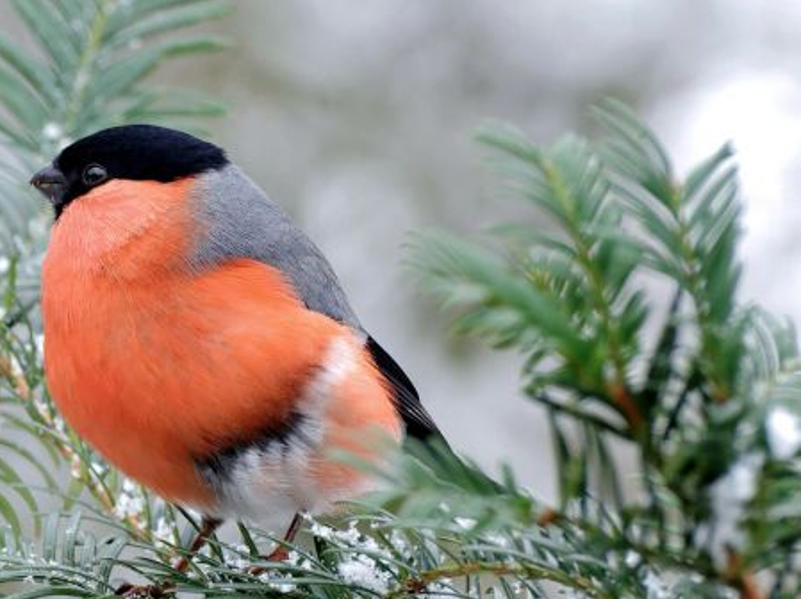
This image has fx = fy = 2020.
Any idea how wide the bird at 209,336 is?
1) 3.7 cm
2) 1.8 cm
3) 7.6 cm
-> 3)
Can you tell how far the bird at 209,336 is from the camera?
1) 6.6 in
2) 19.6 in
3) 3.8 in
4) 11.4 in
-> 2)
